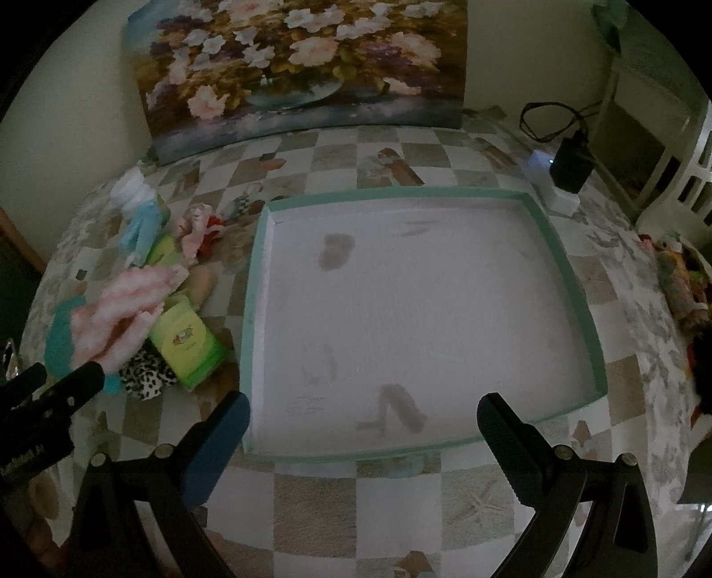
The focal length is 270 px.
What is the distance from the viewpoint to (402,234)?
0.254 m

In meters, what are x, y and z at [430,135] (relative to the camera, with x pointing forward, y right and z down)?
(0.349, 0.109, -0.275)

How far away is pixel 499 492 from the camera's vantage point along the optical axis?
0.154 metres

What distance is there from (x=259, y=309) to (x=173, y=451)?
167mm

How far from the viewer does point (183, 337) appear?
181mm

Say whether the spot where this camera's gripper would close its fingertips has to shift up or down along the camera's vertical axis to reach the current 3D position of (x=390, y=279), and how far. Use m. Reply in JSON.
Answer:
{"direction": "up", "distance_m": 0.065}

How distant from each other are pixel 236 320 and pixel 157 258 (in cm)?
10.8

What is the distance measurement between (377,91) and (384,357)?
0.401 m

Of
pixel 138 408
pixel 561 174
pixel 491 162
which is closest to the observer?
pixel 138 408

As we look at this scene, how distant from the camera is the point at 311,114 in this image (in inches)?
14.04

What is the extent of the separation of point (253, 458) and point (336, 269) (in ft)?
0.570

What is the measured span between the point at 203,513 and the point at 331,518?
11.0 cm

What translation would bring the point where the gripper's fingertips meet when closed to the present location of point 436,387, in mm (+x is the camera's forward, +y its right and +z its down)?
(63, 55, 19)

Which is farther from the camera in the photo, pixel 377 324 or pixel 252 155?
pixel 252 155

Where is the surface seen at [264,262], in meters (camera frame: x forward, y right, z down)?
(0.241, -0.090, -0.047)

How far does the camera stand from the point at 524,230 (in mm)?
252

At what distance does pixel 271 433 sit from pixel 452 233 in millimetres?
242

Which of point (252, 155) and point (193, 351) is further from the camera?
point (252, 155)

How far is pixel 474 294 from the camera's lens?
22.4 cm

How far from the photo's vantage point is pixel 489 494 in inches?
6.09

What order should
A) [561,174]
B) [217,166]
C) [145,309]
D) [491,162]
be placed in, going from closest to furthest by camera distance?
[145,309]
[561,174]
[491,162]
[217,166]

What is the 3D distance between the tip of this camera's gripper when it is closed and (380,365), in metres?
0.075

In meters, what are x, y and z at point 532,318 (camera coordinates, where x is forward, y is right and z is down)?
(0.210, 0.154, 0.005)

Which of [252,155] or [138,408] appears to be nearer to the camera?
[138,408]

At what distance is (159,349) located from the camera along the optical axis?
16.9 centimetres

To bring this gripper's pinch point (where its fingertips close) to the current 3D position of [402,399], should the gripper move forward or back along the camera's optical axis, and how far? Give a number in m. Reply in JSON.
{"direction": "forward", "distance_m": 0.062}

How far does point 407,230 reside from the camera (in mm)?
257
